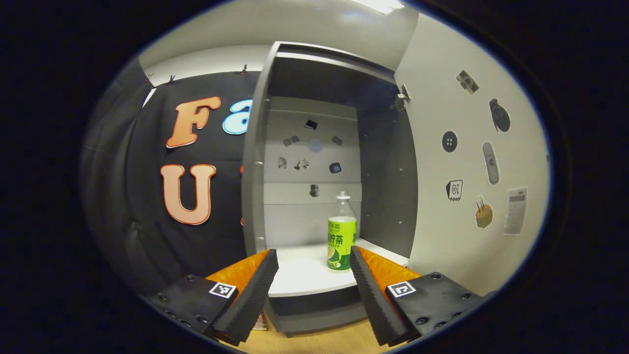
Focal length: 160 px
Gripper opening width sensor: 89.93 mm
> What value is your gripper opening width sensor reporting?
The gripper opening width sensor reads 89.93 mm.
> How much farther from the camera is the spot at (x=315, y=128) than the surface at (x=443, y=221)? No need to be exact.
Roughly 344 mm.
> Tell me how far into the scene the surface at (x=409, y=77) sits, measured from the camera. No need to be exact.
Roughly 284 mm.
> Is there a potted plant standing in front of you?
No, there is no potted plant in view.
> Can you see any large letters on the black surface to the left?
Yes, you can.
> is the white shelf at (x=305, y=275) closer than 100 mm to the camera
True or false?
False.
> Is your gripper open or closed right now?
It is open.
